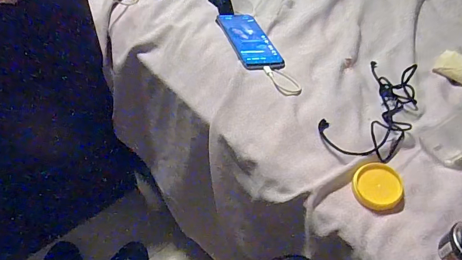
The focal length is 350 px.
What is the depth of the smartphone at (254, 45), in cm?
60.1
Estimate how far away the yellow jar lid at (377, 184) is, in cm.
41.8
